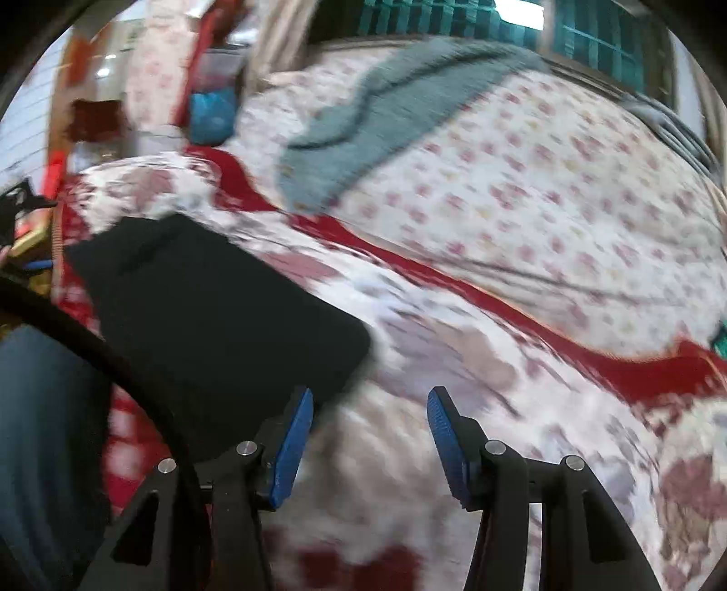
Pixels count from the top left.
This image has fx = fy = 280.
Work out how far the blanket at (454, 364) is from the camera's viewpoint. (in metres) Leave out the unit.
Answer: 0.201
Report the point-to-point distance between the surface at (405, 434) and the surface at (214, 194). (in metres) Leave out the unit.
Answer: 0.649
